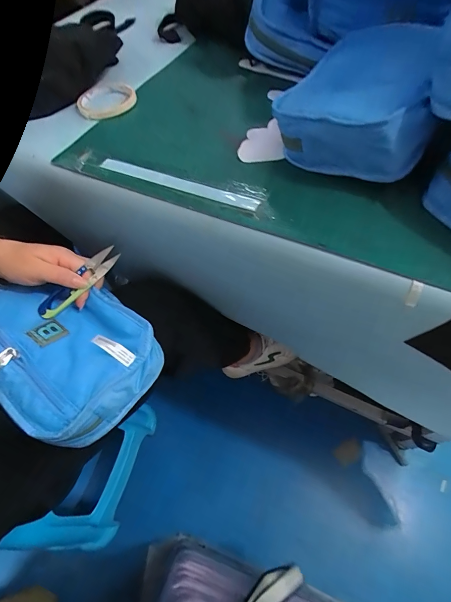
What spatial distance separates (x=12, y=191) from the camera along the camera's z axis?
1.654ft

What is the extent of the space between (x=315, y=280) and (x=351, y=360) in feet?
0.567

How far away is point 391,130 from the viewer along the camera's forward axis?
0.298 meters

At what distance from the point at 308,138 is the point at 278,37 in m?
0.220

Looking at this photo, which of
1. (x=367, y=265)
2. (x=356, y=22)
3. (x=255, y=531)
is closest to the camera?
(x=367, y=265)

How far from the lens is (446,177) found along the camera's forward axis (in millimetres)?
324

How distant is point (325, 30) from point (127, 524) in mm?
1098

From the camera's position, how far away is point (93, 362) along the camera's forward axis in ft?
1.144

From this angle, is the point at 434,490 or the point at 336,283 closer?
the point at 336,283

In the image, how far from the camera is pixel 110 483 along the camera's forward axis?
755 millimetres

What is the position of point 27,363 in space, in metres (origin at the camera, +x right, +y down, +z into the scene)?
(-0.217, 0.069, 0.344)

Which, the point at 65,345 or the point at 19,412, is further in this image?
the point at 65,345

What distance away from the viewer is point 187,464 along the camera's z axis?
874 millimetres

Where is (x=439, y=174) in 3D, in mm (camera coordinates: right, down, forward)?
(225, -133, 330)

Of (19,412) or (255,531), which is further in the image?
(255,531)

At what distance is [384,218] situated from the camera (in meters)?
0.350

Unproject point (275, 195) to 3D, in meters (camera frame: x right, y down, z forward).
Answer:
(0.060, -0.127, 0.376)

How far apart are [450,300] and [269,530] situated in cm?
74.9

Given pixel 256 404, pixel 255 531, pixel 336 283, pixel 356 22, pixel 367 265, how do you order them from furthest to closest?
pixel 256 404, pixel 255 531, pixel 356 22, pixel 336 283, pixel 367 265

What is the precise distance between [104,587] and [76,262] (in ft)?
2.753

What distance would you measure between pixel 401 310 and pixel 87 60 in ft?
1.862

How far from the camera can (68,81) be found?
0.456 meters

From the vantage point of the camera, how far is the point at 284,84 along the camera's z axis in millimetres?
520
